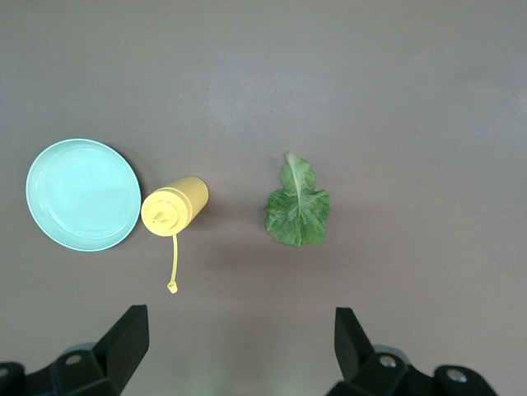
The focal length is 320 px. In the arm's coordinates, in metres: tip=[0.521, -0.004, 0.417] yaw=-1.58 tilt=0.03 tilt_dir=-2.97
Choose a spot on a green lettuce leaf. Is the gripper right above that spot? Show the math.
Green lettuce leaf: at (297, 209)
Where the gripper would land: (256, 198)
Offset right in the picture ≈ 0.073 m
Offset up in the picture ≈ -0.019 m
Picture right, in the arm's axes = (cos(yaw), sin(yaw)) = (cos(-1.58), sin(-1.58)) = (-0.009, -1.000)
Picture up, in the arm's axes = (-sin(yaw), cos(yaw)) = (1.000, -0.009)
Move = offset right × picture right + offset up × picture up = 0.073 × (-0.009, -1.000) + (-0.019) × (1.000, -0.009) = (-0.020, -0.073) m
Target = tip + move = (0.521, -0.004) + (-0.020, -0.073) = (0.501, -0.077) m
Distance to move = √((-0.020)² + (-0.073)²) = 0.076 m
Lined up (within 0.02 m)? 0.076 ≥ 0.02, so no
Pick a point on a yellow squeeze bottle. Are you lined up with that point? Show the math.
Yellow squeeze bottle: at (173, 205)
Where the gripper would land: (256, 198)
Offset right in the picture ≈ -0.104 m
Offset up in the picture ≈ 0.016 m, after correcting for the viewing angle (in raw pixels, the point is below the landing spot)
Picture right, in the arm's axes = (cos(yaw), sin(yaw)) = (cos(-1.58), sin(-1.58)) = (-0.009, -1.000)
Picture up, in the arm's axes = (-sin(yaw), cos(yaw)) = (1.000, -0.009)
Move = offset right × picture right + offset up × picture up = -0.104 × (-0.009, -1.000) + 0.016 × (1.000, -0.009) = (0.017, 0.104) m
Target = tip + move = (0.521, -0.004) + (0.017, 0.104) = (0.538, 0.100) m
Distance to move = √(0.017² + 0.104²) = 0.105 m
Lined up (within 0.02 m)? 0.105 ≥ 0.02, so no
